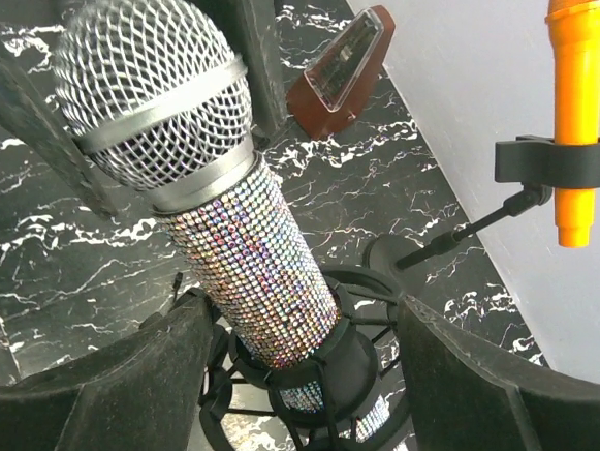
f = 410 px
Query: pointing line of jaws within 2 inches of the shiny woven metal grille at (x=124, y=52)
A) Yes
B) No
Result: B
Query: Suppose you drive the end effector forward by 1 inch. Would you still come up short of the shiny woven metal grille at (x=124, y=52)?
A) Yes
B) No
Result: B
Query: Depth reading at the orange microphone at (x=578, y=23)?
A) 8.9 inches
B) 12.6 inches
Result: B
